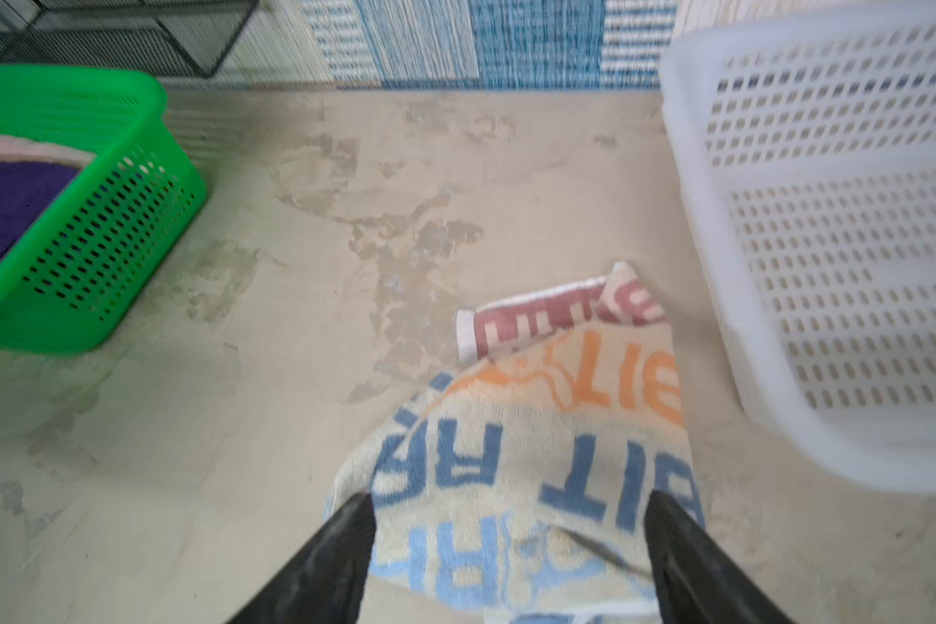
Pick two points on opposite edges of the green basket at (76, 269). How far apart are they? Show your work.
Actual span ≈ 24.2 cm
Edges: (98, 69), (98, 344)
Span in pixels = 344 - 69 = 275 px
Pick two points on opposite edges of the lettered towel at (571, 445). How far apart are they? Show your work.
Actual span ≈ 20.2 cm
Edges: (448, 604), (667, 323)
Span in pixels = √((667 - 448)² + (604 - 323)²) = 356 px
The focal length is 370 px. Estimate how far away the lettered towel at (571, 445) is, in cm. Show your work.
Distance = focal length · actual span / span in pixels = 370 · 20.2 / 356 = 21.0 cm
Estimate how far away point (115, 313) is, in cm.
32.6
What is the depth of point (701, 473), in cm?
22.9
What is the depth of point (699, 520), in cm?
19.1
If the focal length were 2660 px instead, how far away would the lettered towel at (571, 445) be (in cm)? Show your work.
Distance = focal length · actual span / span in pixels = 2660 · 20.2 / 356 = 150.9 cm
